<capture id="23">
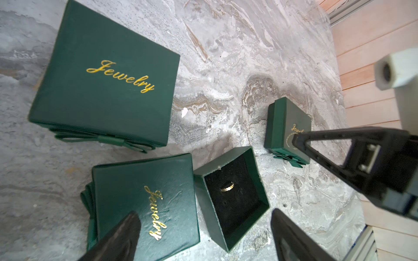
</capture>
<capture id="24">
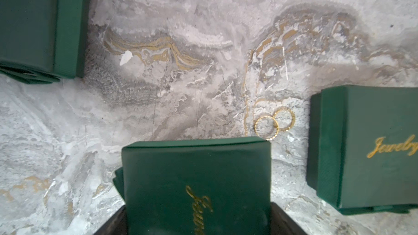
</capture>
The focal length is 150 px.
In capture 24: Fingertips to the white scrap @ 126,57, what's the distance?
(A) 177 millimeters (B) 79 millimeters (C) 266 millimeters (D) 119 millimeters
D
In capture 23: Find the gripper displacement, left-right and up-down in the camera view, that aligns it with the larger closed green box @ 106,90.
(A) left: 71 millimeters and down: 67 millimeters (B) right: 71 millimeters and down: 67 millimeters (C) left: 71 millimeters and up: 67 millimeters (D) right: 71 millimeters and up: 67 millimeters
C
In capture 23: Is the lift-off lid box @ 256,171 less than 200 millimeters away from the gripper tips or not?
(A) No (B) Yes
B
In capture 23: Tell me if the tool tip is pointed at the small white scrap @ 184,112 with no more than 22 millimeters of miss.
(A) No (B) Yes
A
